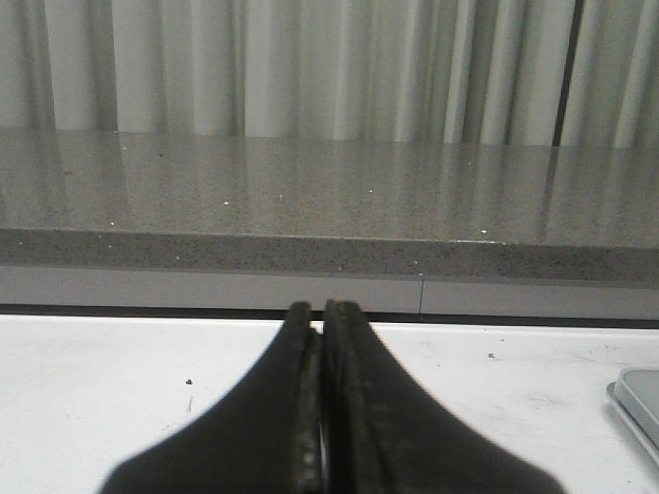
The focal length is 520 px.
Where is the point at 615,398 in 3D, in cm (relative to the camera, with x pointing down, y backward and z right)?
(11.6, -41.2, 22.0)

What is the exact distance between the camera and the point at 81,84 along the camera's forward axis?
98.9 cm

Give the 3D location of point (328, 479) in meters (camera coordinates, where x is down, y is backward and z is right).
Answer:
(0.045, -0.105, 0.000)

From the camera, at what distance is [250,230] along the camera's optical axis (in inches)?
20.84

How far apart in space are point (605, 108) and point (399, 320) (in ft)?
2.672

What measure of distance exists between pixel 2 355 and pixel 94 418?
0.458ft

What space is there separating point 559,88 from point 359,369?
1120 millimetres

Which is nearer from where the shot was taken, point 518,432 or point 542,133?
point 518,432

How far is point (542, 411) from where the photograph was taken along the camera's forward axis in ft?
1.407

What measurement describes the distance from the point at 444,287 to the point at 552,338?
11.8cm

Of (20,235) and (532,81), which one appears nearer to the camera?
(20,235)

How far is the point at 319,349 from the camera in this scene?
0.094 metres

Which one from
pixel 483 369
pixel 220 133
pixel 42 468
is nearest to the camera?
pixel 42 468

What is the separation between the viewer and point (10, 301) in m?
0.541

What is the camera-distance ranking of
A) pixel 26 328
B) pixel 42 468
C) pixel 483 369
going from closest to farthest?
pixel 42 468
pixel 483 369
pixel 26 328

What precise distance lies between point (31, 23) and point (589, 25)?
106.5 cm

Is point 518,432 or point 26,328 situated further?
point 26,328

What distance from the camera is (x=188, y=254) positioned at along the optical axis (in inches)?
20.62

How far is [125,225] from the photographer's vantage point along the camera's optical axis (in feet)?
1.736

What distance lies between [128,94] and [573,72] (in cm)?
88.1

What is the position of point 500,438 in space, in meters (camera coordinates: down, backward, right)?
(0.142, -0.397, 0.126)

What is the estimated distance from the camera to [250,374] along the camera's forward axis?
82 millimetres

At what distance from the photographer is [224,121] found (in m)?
1.030
